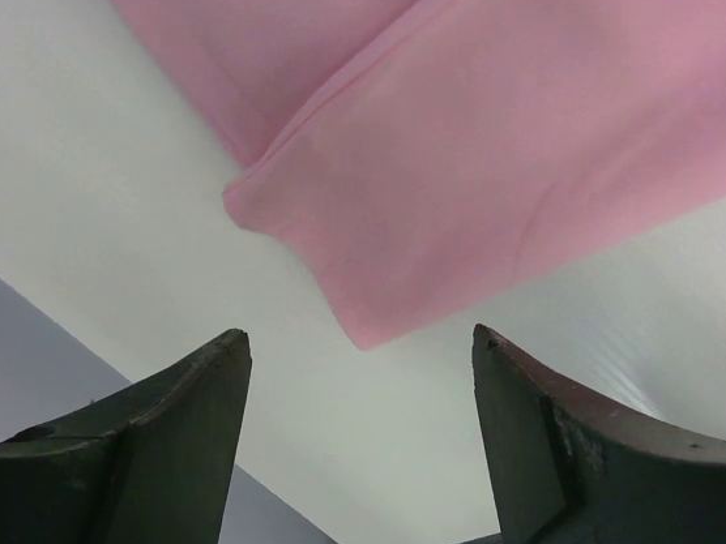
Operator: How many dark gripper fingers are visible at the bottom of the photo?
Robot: Two dark gripper fingers are visible.
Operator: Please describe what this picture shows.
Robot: The picture shows a pink cloth lying on a pale, whitish surface, with two dark gripper fingers reaching in from the bottom edge.
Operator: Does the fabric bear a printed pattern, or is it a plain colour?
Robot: The fabric is a plain colour with no visible printed pattern.
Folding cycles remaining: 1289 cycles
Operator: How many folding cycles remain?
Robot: 1289 cycles
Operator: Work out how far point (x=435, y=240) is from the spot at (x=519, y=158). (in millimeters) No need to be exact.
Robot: Best guess: 46 mm.
